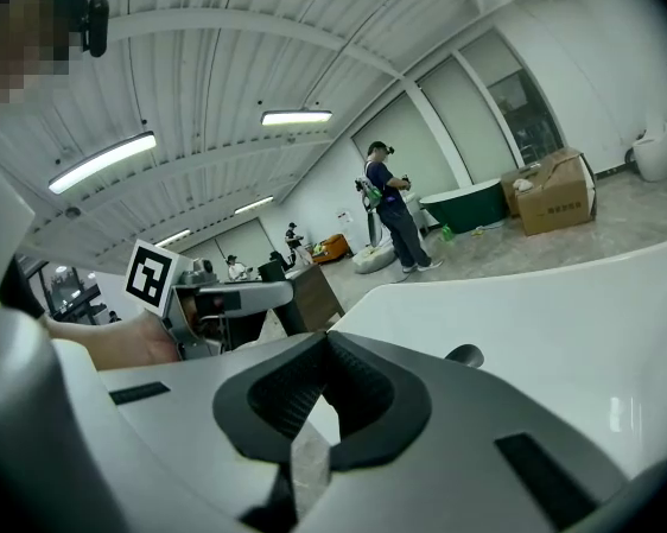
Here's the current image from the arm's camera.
Prompt: Find a person and give the pixel.
Response: 394,222

Prompt: Check whether the camera can see a green bathtub. (Y/N)
Response: Y

Prompt: Tell me the distance from the camera to the spot at 192,284. I need it in cm. No need to be exact. Spell it out.
Response: seventeen centimetres

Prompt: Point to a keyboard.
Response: not in the image

Prompt: How far off is the spot at 406,101 from whoever took this picture in cm? No need to be exact. Spell it out.
Response: two hundred twenty-one centimetres

